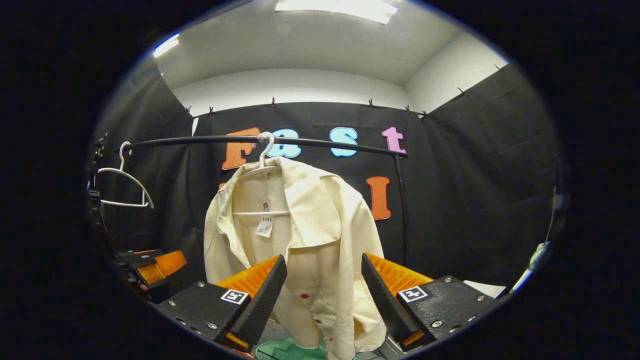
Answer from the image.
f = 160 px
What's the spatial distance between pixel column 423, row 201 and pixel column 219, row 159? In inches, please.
62.3 inches
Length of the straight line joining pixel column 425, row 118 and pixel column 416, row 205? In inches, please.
42.0 inches
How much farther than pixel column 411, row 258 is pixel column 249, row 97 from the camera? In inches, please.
18.0 inches
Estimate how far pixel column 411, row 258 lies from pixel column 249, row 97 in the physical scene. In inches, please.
89.6 inches
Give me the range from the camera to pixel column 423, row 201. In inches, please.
41.6 inches
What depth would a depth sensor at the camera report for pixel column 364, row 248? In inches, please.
8.8 inches
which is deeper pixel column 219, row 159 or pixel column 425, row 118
pixel column 425, row 118
